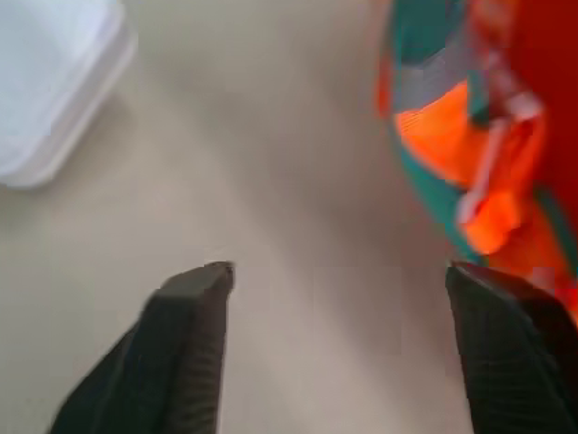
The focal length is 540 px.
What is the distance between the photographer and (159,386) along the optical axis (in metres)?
0.061

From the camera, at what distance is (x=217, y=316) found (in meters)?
0.085

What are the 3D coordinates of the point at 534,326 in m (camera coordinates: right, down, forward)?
(0.031, 0.014, 0.067)

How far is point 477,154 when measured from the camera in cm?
14.8

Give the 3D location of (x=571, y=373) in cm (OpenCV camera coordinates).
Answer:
(3.3, 1.8, 6.0)

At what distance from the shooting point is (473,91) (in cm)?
14.4

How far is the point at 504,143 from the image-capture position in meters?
0.148

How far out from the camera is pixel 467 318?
91 millimetres

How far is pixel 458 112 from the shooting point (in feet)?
0.466

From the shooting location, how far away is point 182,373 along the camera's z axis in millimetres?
65

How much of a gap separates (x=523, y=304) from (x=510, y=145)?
88mm

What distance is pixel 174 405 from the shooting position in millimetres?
61

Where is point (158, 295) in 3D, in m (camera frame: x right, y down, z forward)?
(-0.018, 0.011, 0.077)
